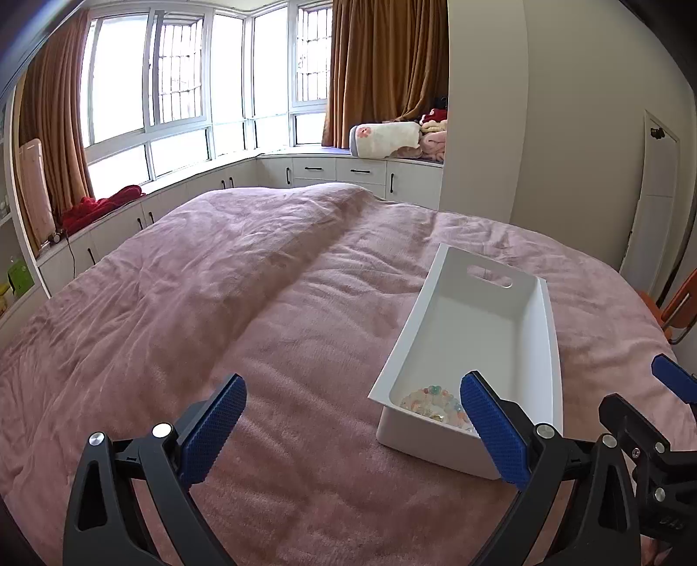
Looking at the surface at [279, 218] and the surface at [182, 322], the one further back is the surface at [279, 218].
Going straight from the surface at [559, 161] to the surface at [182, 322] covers 153.2 cm.
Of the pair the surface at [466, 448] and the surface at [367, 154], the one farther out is the surface at [367, 154].
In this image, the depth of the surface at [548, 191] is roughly 97.8 cm.
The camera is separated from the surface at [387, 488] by 21.5 cm.
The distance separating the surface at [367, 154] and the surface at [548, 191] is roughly 108.5 cm.
